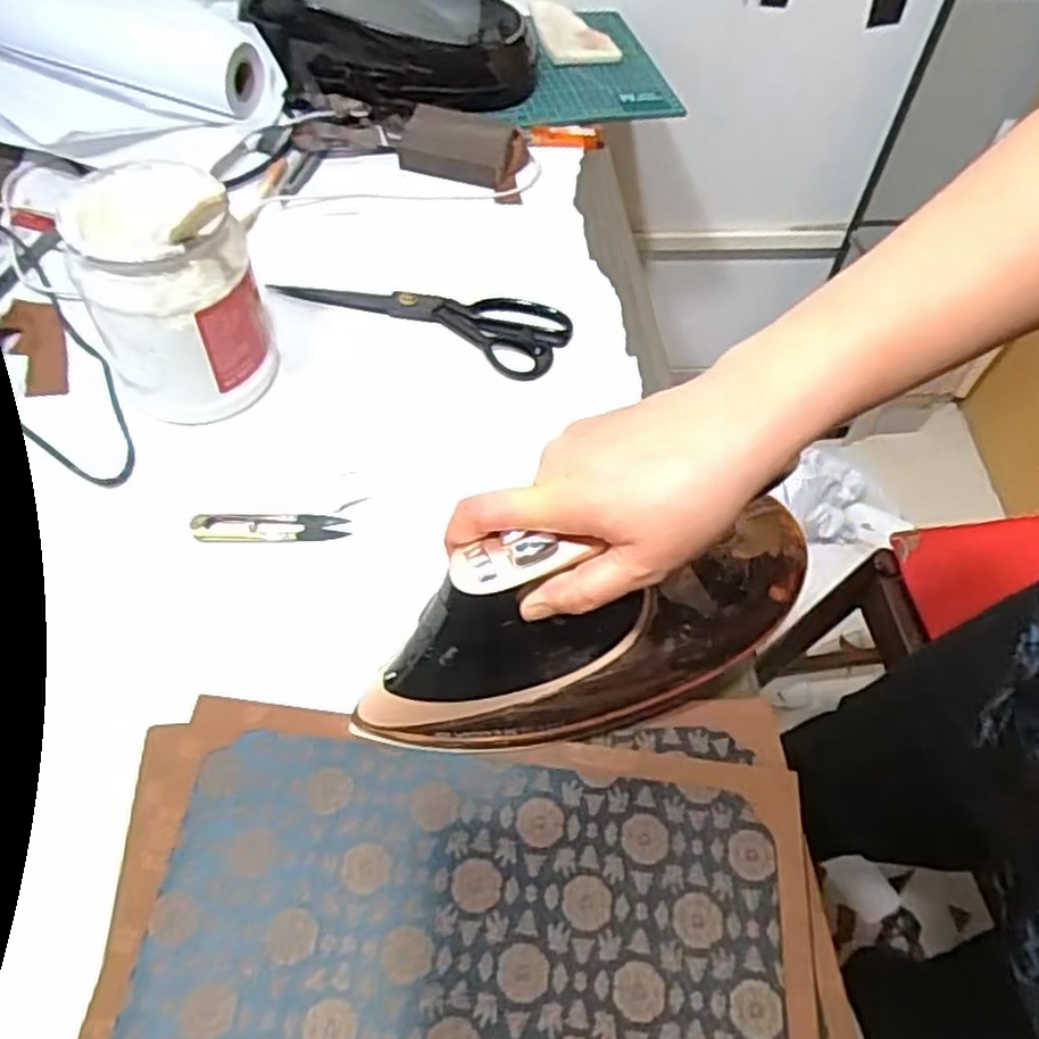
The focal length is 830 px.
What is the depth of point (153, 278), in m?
0.533
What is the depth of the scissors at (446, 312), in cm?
71.2
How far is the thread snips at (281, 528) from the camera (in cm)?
57.3
